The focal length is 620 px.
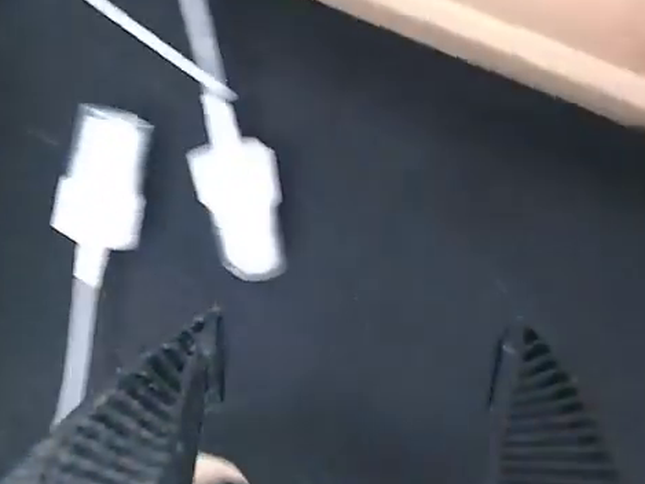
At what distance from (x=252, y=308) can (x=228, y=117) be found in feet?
0.235

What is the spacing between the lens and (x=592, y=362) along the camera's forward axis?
252 mm

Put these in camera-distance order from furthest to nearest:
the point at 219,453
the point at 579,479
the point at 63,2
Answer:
the point at 219,453 → the point at 63,2 → the point at 579,479

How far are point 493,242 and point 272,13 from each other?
11.2 centimetres

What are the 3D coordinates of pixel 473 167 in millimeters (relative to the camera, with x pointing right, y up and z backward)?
(53, 26, -223)

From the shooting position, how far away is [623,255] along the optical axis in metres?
0.239

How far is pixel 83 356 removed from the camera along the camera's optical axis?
0.232 m

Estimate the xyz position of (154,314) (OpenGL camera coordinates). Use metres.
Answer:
(-0.062, -0.027, -0.229)

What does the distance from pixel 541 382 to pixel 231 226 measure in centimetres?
13.0

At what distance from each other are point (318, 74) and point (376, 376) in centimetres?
11.7

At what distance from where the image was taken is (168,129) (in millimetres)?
207

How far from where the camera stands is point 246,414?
0.248m

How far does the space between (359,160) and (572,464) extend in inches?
5.60

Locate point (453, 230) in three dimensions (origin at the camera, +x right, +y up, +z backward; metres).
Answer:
(0.047, 0.004, -0.230)

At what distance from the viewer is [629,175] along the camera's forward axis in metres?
0.229

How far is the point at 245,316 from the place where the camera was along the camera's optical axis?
0.234 m

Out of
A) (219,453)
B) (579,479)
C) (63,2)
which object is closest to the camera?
(579,479)

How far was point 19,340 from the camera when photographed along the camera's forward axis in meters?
0.227

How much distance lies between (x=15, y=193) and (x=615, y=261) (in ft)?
0.711

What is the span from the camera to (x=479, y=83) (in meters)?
0.213

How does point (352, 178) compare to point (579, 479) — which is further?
point (352, 178)

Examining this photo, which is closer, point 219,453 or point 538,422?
point 538,422
